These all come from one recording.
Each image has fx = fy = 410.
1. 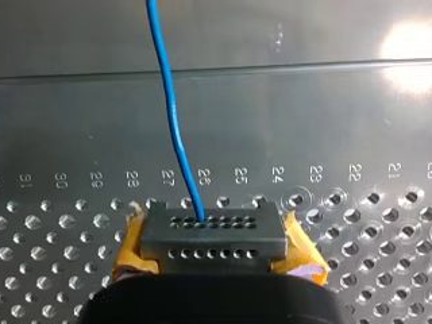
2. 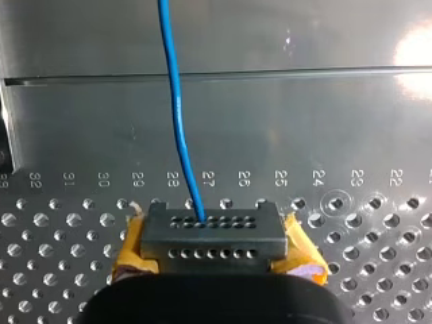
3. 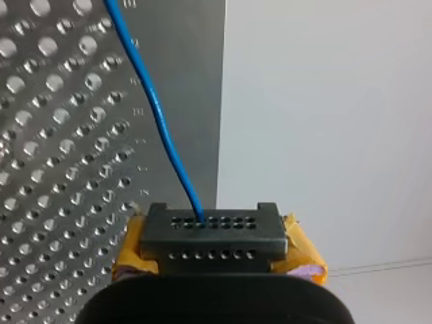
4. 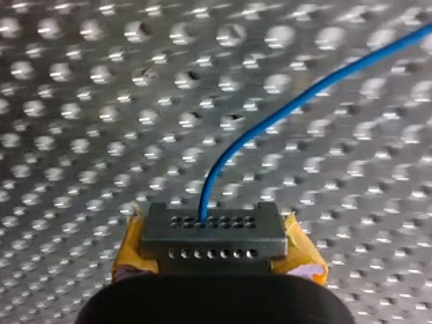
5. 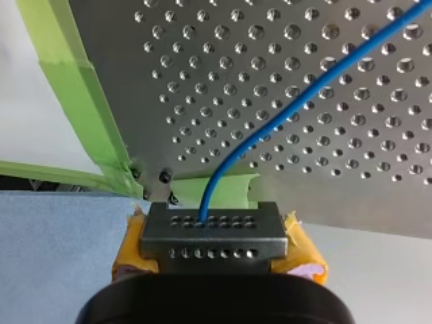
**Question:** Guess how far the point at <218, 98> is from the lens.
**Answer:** 11.3 inches or so.

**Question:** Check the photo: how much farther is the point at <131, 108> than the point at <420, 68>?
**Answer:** The gap is 3.2 inches.

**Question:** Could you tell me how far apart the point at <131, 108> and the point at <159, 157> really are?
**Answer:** Around 2.1 inches, point to point.

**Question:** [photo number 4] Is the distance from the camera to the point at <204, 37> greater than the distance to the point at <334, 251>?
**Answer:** no

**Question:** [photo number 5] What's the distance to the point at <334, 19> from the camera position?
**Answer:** Looks like 8.7 inches.

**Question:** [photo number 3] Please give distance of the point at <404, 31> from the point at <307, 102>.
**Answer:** I get 10.8 inches.

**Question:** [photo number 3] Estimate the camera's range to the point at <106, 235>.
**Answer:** Close to 11.1 inches.

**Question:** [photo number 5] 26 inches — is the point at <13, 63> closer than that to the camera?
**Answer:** yes

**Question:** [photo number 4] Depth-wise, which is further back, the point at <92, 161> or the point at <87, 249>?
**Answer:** The point at <87, 249> is deeper.

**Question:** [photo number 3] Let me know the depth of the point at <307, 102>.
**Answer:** Approximately 40.7 inches.

